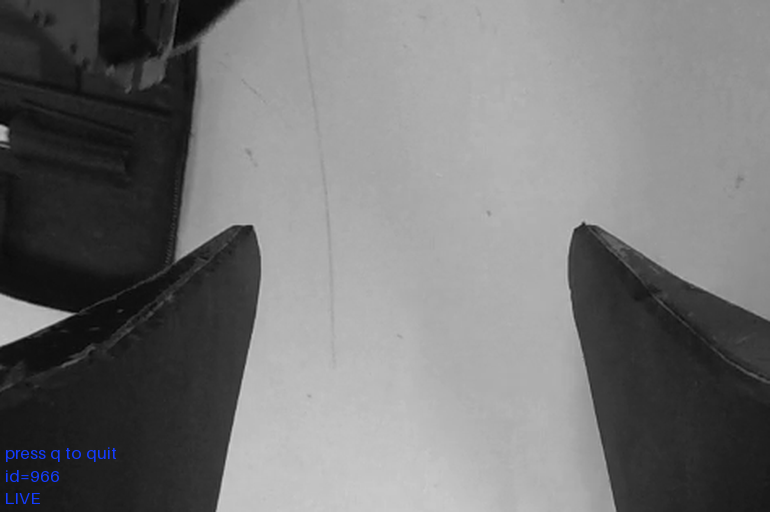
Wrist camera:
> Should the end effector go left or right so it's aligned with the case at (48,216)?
left
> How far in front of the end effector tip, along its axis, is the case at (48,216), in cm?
8.7
